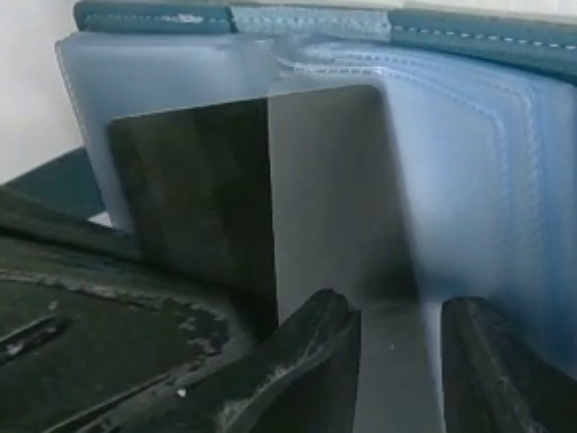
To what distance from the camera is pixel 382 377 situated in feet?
0.515

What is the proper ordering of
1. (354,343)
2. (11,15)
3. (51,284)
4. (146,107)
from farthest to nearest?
(11,15) → (146,107) → (51,284) → (354,343)

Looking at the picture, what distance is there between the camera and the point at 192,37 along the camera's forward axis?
0.589 feet

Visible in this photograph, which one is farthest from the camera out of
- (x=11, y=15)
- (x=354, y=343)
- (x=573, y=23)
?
(x=11, y=15)

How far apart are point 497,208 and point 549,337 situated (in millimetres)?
23

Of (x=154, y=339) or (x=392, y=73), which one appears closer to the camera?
(x=392, y=73)

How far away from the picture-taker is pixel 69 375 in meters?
0.170

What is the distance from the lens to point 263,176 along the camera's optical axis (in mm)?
149

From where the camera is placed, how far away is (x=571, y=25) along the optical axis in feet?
0.361

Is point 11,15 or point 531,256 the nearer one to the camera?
point 531,256

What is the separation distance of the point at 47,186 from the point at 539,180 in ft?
0.512

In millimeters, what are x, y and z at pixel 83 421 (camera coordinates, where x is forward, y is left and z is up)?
(173, 42, -43)

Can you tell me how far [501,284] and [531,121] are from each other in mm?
31

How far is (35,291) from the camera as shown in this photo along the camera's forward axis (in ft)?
0.535

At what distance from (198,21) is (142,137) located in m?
0.040

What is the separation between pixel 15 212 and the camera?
0.174 m

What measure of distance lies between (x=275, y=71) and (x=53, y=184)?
0.098m

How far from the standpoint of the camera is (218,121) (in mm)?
148

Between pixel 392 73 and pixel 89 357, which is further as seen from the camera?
pixel 89 357

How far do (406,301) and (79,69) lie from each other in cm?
9.7

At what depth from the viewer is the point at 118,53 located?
0.605 feet

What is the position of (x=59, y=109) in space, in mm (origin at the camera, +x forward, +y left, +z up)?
(281, 76, 36)

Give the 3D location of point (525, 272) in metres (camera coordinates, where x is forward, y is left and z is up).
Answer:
(0.123, -0.038, -0.009)
